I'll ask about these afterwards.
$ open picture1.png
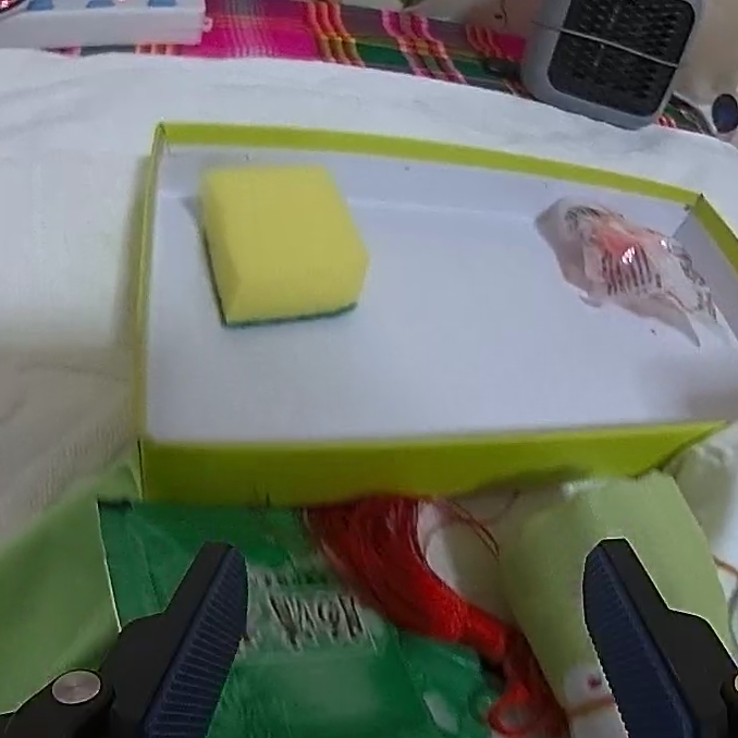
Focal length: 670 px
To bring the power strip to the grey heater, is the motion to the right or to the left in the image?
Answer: right
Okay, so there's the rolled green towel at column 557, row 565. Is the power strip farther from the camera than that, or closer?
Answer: farther
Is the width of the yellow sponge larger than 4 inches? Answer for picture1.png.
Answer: no
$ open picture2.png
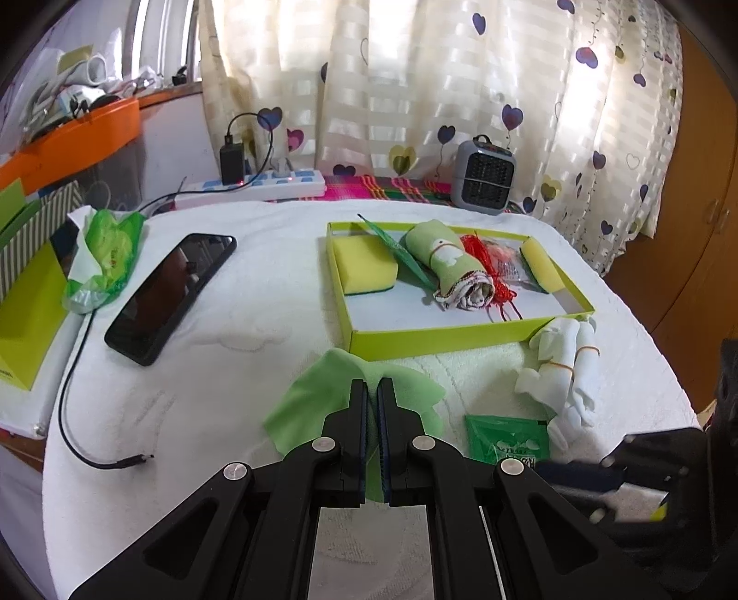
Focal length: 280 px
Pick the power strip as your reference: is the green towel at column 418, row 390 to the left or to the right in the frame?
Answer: right
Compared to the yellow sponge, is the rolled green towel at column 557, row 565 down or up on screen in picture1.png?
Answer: down
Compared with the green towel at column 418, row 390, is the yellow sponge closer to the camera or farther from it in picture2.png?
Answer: farther
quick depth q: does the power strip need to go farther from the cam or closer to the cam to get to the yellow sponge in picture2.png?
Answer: closer
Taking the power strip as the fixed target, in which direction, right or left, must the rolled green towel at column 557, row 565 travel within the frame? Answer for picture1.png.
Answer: left
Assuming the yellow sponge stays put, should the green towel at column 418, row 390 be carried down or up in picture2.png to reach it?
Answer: up
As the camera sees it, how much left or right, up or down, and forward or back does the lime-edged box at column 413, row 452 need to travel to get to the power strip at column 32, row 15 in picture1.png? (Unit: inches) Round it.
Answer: 9 to the left, 10 up, 6 forward
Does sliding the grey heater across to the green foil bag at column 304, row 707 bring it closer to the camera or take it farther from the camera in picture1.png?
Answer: closer
